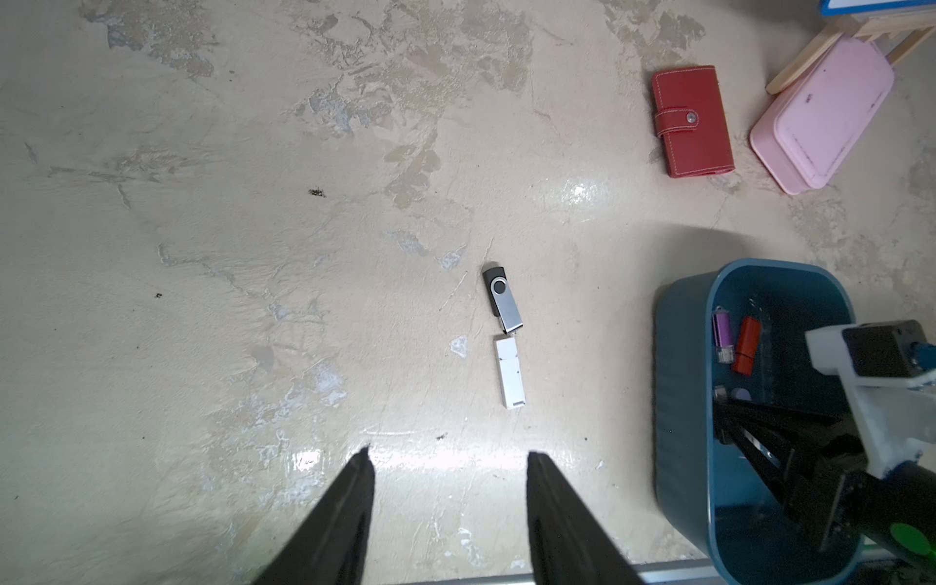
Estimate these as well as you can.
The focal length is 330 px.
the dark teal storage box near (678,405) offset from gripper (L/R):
right 0.189 m
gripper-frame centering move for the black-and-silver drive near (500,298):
right 0.036 m and down 0.048 m
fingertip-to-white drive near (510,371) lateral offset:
right 0.044 m
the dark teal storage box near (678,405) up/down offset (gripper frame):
down 0.125 m
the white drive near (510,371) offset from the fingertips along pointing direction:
0.157 m
